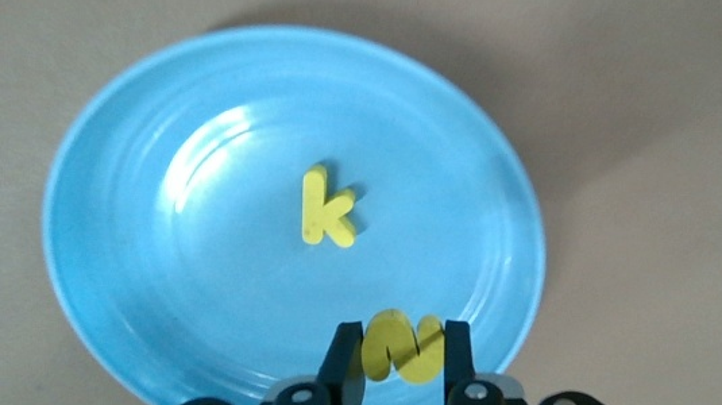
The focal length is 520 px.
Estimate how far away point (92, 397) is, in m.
0.26
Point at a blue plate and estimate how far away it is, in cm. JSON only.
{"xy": [186, 277], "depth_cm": 22.9}
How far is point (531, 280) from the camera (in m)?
0.22
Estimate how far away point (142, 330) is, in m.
0.23
